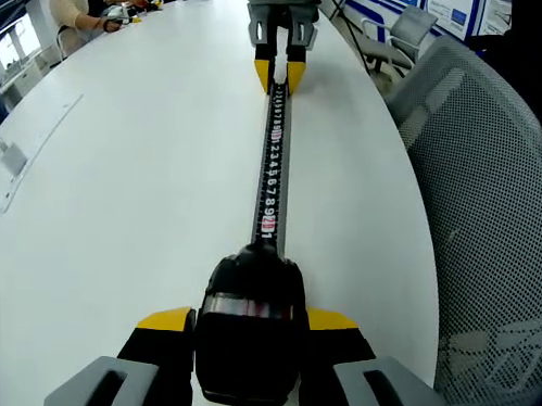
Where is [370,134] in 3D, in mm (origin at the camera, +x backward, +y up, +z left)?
(-261, 86, -126)

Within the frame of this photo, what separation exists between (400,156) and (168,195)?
262 mm

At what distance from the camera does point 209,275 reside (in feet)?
0.554

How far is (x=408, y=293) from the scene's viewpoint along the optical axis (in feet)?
0.540

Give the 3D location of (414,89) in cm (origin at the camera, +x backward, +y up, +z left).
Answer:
(-25.8, 16.4, -21.2)

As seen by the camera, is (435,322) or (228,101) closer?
(435,322)

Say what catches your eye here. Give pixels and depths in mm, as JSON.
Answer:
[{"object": "tape measure case", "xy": [251, 314], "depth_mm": 79}]

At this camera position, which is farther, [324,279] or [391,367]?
[324,279]

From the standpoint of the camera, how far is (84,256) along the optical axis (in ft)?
0.543

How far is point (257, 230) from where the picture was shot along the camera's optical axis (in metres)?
0.189

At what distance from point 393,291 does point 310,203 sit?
11.0 cm

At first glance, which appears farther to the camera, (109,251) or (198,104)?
(198,104)

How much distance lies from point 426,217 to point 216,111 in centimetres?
27.8

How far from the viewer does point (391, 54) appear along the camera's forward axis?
133.1cm

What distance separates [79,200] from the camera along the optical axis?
0.652 ft

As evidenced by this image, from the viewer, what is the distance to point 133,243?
0.583ft

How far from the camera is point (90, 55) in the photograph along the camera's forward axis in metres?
0.517

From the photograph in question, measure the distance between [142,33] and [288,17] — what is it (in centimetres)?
69.9
